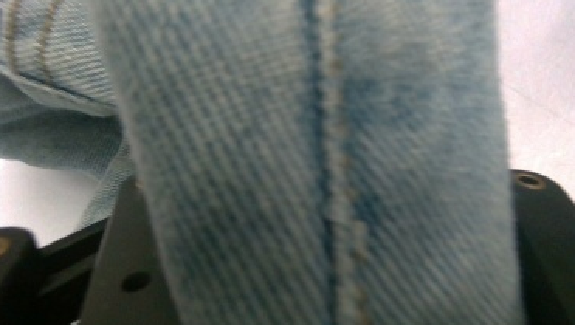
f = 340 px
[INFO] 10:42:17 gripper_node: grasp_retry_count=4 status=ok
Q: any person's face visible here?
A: No, no face visible.
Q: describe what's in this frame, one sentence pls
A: A piece of blue denim with stitched seams fills the middle of the view, with black gripper parts on both sides and a pale surface behind.
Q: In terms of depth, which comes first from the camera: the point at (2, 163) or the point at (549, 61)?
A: the point at (2, 163)
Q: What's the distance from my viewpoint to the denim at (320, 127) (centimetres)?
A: 5.2cm
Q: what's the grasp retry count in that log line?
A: 4
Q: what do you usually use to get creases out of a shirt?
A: An iron
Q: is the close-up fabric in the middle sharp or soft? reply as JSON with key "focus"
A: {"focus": "soft"}
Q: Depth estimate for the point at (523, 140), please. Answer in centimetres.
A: 18.0cm
